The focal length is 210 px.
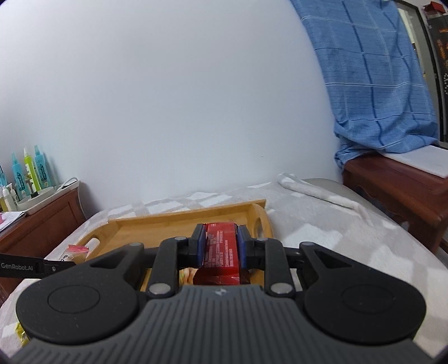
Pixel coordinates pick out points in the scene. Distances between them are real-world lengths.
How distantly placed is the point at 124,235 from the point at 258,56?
611 mm

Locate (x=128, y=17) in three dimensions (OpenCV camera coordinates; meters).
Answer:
(-0.327, -0.564, 0.514)

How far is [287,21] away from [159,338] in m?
0.75

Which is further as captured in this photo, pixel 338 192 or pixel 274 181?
pixel 274 181

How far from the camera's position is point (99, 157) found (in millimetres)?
683

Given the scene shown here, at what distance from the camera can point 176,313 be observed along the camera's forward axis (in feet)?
0.15

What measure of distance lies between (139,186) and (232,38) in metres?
0.59

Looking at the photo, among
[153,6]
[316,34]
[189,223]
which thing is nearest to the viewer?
[189,223]

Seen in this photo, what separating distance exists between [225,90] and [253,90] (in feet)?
0.29

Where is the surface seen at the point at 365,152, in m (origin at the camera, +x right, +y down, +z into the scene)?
(0.437, -0.076, 0.524)

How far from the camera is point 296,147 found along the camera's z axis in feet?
2.10

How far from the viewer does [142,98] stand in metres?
0.61

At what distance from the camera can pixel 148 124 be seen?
639mm

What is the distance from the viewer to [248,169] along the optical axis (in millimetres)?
671

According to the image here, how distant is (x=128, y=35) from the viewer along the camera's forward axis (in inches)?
21.23

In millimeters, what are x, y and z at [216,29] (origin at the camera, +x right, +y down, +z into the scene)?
(-16, -467, 532)

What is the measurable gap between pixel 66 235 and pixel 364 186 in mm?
935

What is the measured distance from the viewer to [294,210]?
412mm

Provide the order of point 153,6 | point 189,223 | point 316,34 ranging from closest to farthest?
point 189,223
point 316,34
point 153,6

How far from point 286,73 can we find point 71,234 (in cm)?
84.8

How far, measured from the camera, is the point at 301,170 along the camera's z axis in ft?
2.17

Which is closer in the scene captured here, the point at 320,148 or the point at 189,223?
the point at 189,223

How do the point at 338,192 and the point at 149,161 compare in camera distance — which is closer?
the point at 338,192
